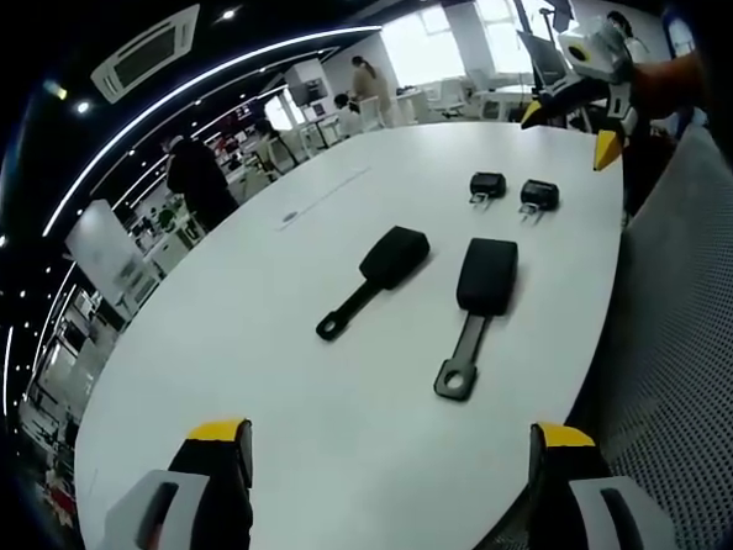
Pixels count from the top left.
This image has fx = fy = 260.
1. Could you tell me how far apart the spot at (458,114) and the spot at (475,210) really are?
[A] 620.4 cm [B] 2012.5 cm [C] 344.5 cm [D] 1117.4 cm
[C]
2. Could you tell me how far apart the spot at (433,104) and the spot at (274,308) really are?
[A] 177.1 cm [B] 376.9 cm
[B]
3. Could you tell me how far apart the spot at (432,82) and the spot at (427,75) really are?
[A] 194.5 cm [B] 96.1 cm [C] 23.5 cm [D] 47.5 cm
[D]
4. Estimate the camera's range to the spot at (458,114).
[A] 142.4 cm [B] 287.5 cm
[B]
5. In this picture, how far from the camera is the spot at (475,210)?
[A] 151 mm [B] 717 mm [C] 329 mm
[C]
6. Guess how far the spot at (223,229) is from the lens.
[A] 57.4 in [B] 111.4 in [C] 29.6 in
[C]
